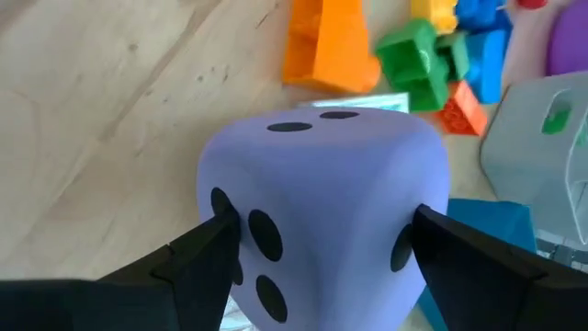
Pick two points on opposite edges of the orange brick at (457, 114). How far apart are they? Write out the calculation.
True size ≈ 3.7 cm
Edges: (442, 125), (478, 101)
Apparent size = sqrt((478 - 442)^2 + (125 - 101)^2) = 43 px
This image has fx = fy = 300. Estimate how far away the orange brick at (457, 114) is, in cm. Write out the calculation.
Depth = focal length * true size / apparent size = 300 * 3.7 / 43 = 25.8 cm
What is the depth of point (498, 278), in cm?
6.4
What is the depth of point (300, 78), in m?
0.164
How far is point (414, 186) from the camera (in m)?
0.093
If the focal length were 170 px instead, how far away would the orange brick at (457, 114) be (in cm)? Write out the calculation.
Depth = focal length * true size / apparent size = 170 * 3.7 / 43 = 14.6 cm
